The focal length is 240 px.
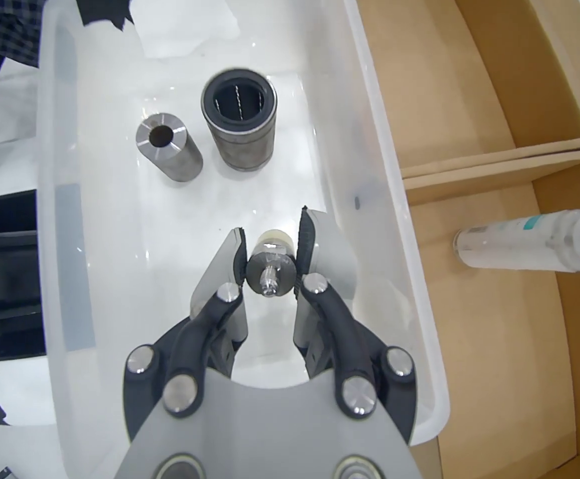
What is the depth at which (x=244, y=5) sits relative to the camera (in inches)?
6.25

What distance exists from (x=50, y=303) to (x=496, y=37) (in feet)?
1.450

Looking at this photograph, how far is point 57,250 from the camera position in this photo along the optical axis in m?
0.112

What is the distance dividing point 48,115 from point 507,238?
1.037 feet

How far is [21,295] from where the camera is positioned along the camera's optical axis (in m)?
0.427

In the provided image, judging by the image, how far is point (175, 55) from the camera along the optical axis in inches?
7.36

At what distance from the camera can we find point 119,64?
0.598ft

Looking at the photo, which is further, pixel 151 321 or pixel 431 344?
pixel 151 321

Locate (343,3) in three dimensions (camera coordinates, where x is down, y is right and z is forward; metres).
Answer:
(-0.152, 0.035, 0.141)

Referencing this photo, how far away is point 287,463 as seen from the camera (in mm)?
48

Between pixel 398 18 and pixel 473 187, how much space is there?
0.213 metres

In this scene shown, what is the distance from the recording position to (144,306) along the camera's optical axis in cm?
20.6

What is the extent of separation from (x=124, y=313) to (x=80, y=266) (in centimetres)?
9.3

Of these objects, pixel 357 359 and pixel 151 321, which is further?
pixel 151 321

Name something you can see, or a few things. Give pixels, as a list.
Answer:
- clear bin [49, 124]

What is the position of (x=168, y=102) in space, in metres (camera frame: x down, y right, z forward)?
(-0.134, -0.120, 0.221)

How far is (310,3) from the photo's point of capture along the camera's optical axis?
165mm
